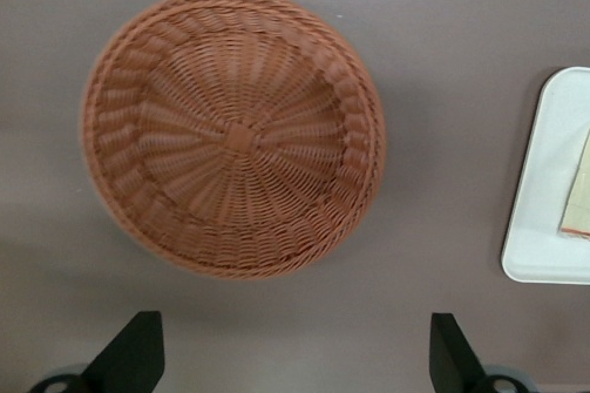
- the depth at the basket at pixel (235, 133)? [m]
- 0.484 m.
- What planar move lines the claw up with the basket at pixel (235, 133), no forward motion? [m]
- 0.091 m left / 0.041 m up.
